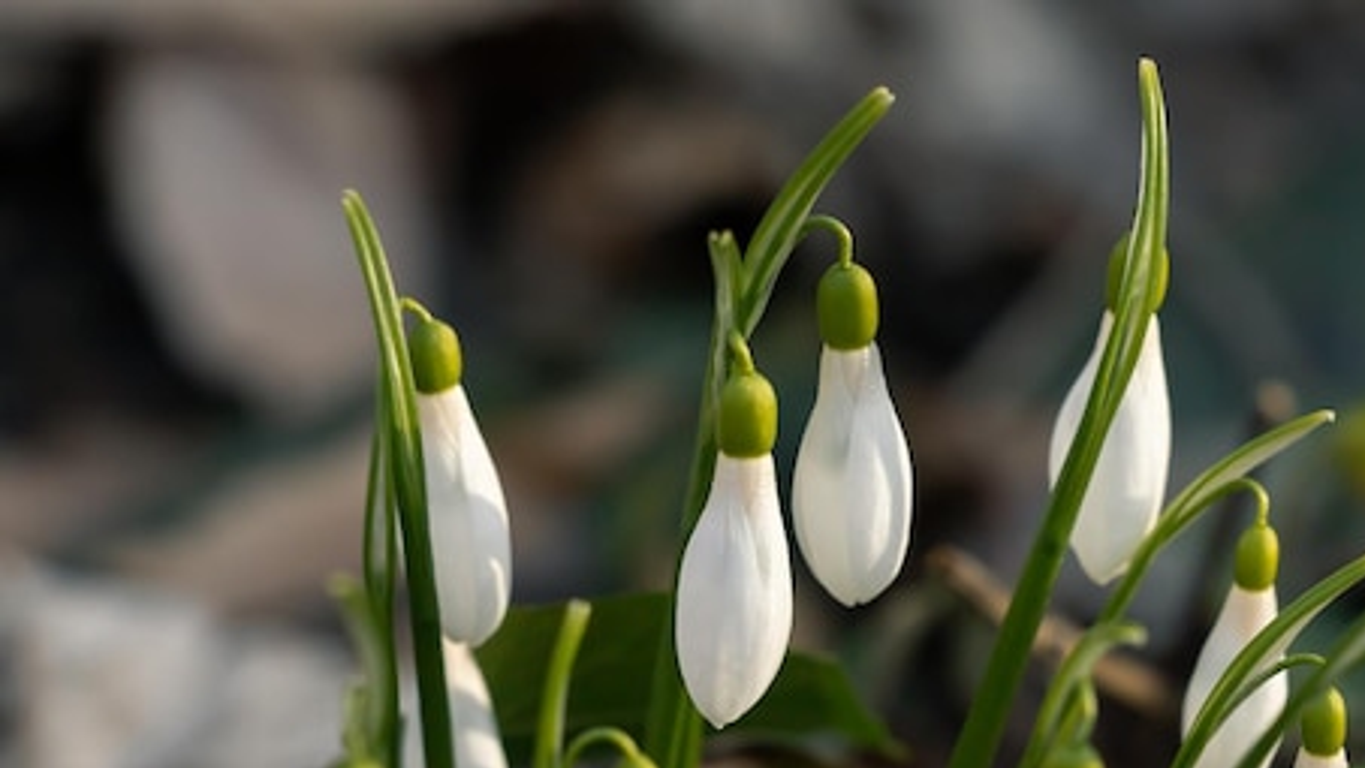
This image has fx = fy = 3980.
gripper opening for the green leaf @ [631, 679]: 1 cm
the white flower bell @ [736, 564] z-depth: 26 cm
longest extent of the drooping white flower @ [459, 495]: 2 cm
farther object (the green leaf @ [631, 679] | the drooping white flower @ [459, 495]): The green leaf
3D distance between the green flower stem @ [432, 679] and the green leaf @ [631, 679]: 4 cm
